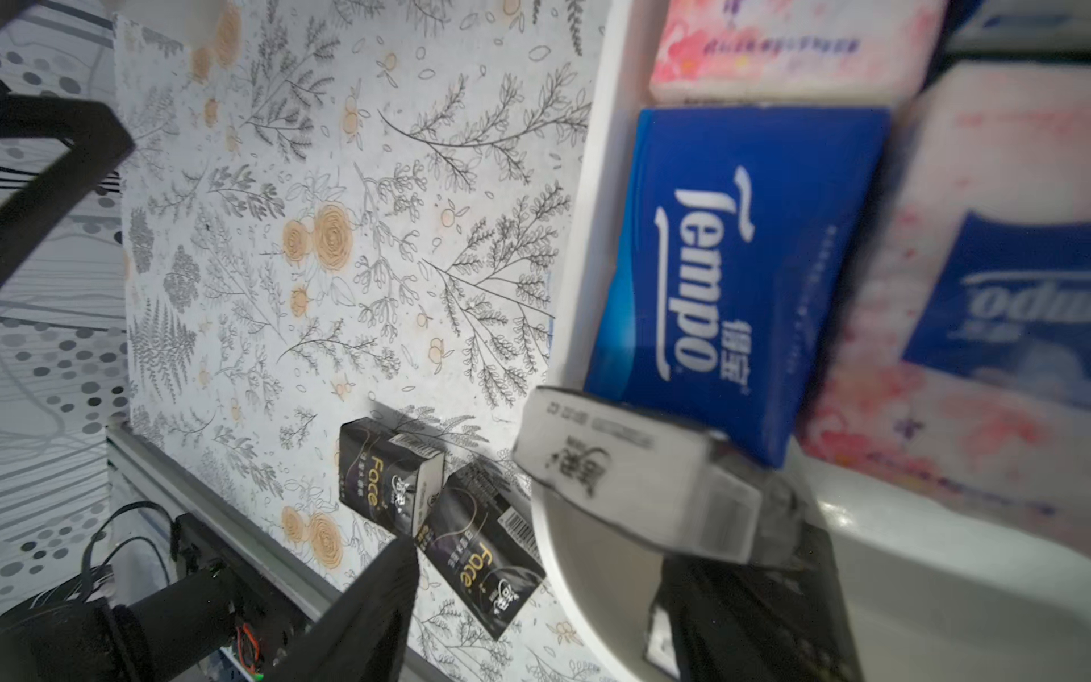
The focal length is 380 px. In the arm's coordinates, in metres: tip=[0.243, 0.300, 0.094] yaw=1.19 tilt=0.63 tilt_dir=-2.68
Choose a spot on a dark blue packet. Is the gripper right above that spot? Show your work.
Dark blue packet: pixel (731, 266)
Where the gripper would land: (567, 530)
Gap right in the picture ~ 0.040 m
Gap up in the picture ~ 0.067 m
Picture right, in the arm's axes = (cos(yaw), sin(yaw)) = (cos(1.19), sin(1.19)) = (0.372, 0.928)
Picture up, in the arm's axes = (-sin(yaw), cos(yaw)) = (-0.928, 0.372)
Move = gap right * picture right + gap up * picture up = 0.040 * (0.372, 0.928) + 0.067 * (-0.928, 0.372) = (-0.047, 0.062) m
Target = tip + move = (0.243, 0.300) + (-0.047, 0.062) = (0.196, 0.362) m
Length of the move = sqrt((-0.047)**2 + 0.062**2) = 0.078 m
Lined up (within 0.02 m)? 0.078 >= 0.02, so no
